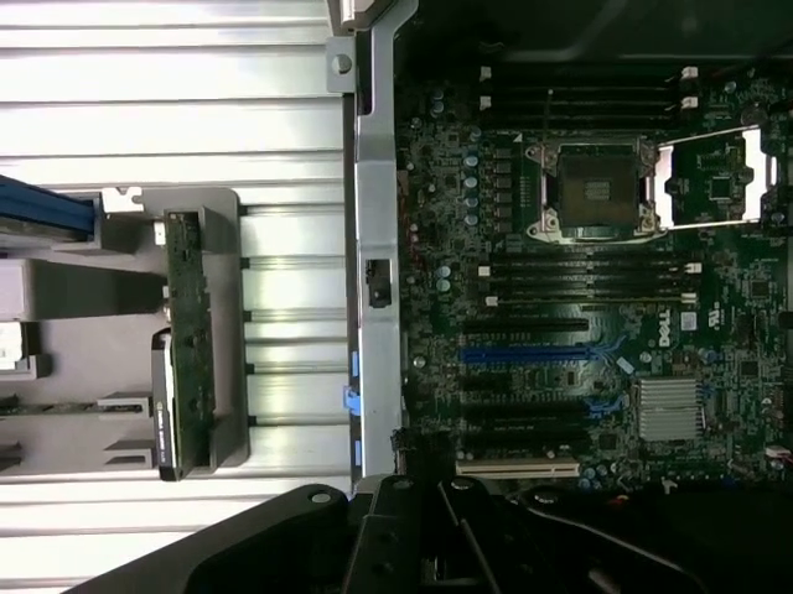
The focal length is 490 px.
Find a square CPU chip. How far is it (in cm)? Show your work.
Pixel: (599, 185)
Opposite edges: (559, 189), (638, 191)
Apparent span = sqrt((638 - 559)^2 + (191 - 189)^2) = 79 px
True span ≈ 5.7 cm
Depth = focal length * true span / apparent span = 490 * 5.7 / 79 = 35.4 cm
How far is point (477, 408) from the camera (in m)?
0.352
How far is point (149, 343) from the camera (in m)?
0.360
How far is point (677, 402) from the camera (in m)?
0.347
